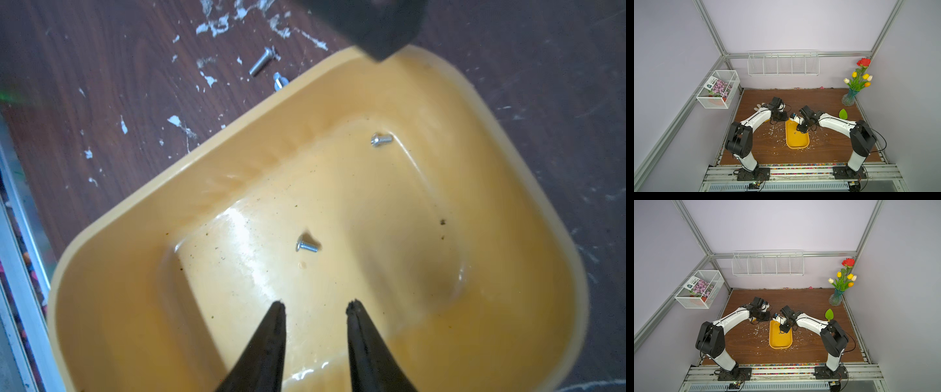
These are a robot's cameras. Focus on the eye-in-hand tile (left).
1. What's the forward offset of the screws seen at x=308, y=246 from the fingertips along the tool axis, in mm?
68 millimeters
